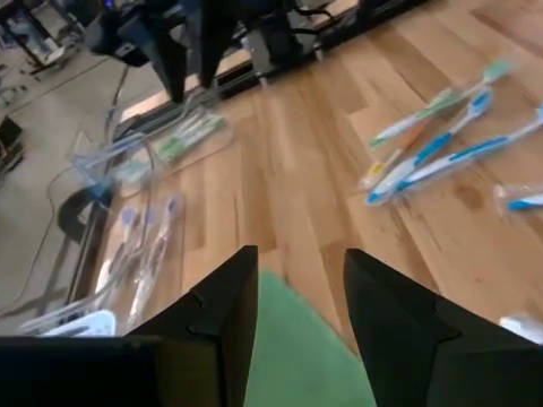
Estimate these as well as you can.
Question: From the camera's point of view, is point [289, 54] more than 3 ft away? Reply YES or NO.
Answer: NO.

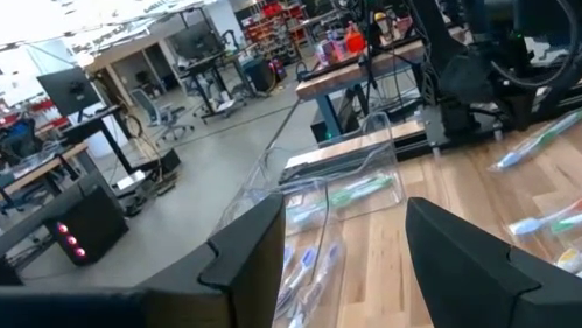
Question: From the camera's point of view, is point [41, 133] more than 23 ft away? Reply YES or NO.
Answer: NO.

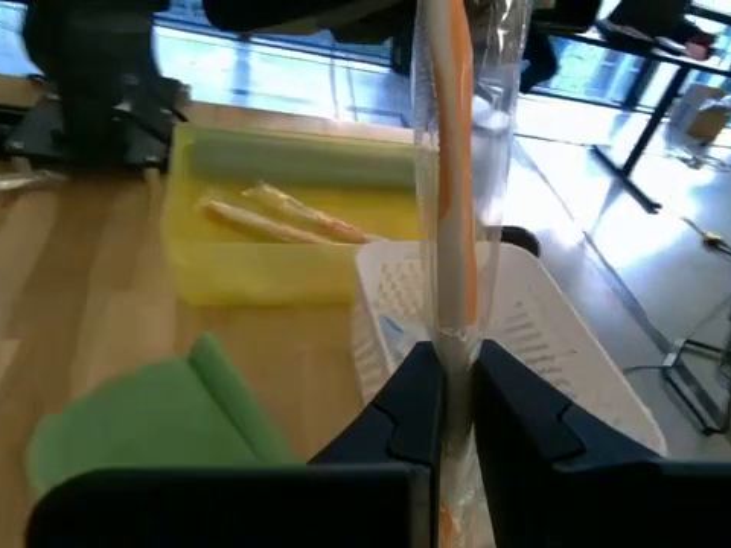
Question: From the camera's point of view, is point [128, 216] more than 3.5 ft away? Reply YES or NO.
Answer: NO.

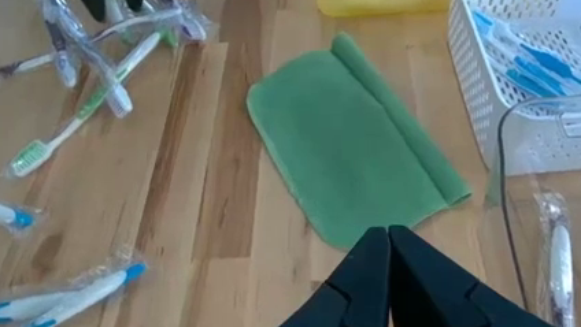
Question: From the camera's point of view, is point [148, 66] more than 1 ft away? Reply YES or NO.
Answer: YES.

